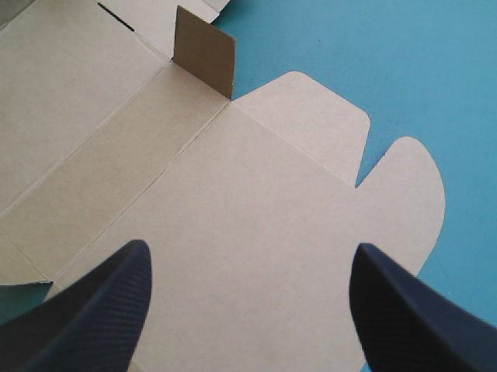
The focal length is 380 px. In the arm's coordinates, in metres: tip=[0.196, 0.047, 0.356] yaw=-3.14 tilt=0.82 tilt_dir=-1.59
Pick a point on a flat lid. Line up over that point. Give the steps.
Flat lid: at (256, 194)
Where the gripper would land: (236, 329)
Gap right in the picture ≈ 0.017 m
Gap up in the picture ≈ 0.140 m
Picture right, in the arm's axes = (cos(yaw), sin(yaw)) = (cos(-3.14), sin(-3.14)) = (-1.000, -0.002)
Picture up, in the arm's axes = (-sin(yaw), cos(yaw)) = (0.002, -1.000)
Move = gap right · picture right + gap up · picture up = 0.017 · (-1.000, -0.002) + 0.140 · (0.002, -1.000) = (-0.017, -0.140) m
Target = tip + move = (0.196, 0.047) + (-0.017, -0.140) = (0.179, -0.093) m
Distance to move = √((-0.017)² + (-0.140)²) = 0.141 m
Lined up before moving (within 0.02 m)? 0.141 ≥ 0.02, so no
